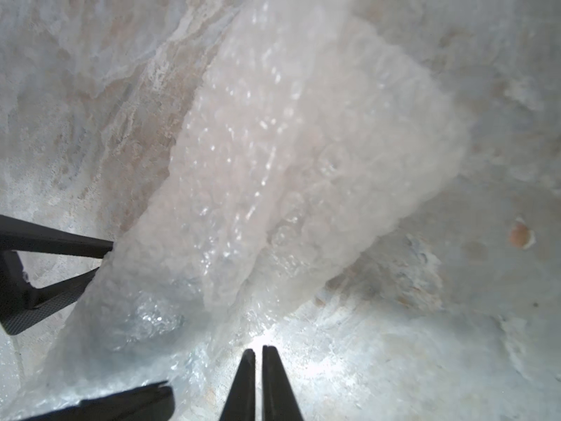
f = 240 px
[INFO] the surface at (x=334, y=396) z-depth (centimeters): 13
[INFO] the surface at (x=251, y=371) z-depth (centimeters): 8
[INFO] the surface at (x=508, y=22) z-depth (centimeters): 11
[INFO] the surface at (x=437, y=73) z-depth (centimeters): 11
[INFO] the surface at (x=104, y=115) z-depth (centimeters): 17
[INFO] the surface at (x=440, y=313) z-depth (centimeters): 11
